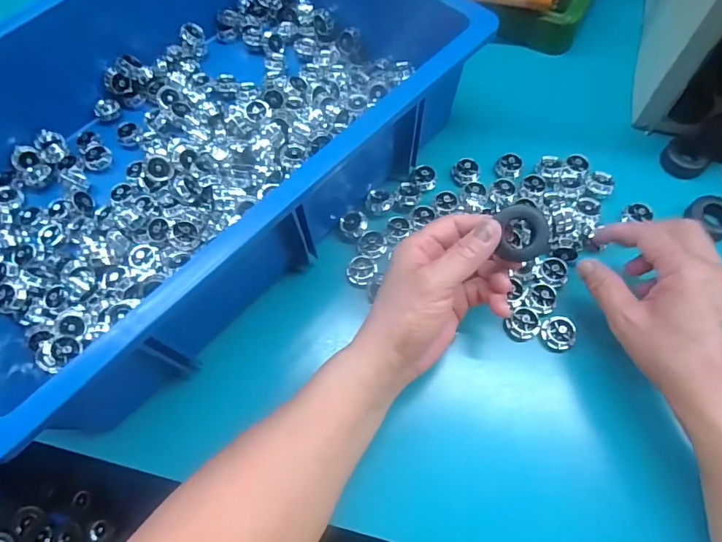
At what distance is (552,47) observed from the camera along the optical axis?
49.9cm

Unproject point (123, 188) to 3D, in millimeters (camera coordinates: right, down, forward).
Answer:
(-214, -74, 412)

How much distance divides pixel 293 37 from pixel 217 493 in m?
0.443

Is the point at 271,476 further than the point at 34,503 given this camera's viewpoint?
No

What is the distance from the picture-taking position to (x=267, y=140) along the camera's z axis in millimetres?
404

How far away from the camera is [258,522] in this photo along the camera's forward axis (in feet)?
0.869

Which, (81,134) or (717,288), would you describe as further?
(81,134)

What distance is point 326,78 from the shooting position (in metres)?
0.461

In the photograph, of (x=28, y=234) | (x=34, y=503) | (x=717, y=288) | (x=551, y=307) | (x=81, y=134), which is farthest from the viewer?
(x=34, y=503)

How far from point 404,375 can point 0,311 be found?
0.323 metres

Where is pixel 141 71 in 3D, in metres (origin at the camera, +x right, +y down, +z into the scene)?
(-0.223, -0.203, 0.467)

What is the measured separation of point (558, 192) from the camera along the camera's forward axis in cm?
40.5

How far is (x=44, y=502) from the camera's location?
1.838ft

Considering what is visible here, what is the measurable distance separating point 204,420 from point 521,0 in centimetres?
49.9

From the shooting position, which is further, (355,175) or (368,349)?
(355,175)

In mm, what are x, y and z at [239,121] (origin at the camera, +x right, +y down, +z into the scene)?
(-111, -136, 419)

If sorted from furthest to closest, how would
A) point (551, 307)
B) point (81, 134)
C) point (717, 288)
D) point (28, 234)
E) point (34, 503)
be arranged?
point (34, 503) → point (81, 134) → point (28, 234) → point (551, 307) → point (717, 288)

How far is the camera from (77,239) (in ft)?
1.284

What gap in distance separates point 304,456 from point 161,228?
8.64 inches

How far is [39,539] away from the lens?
51.6cm

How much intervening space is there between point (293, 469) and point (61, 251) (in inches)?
10.95

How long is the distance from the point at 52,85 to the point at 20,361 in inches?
11.67

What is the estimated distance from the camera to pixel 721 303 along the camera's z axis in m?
0.272
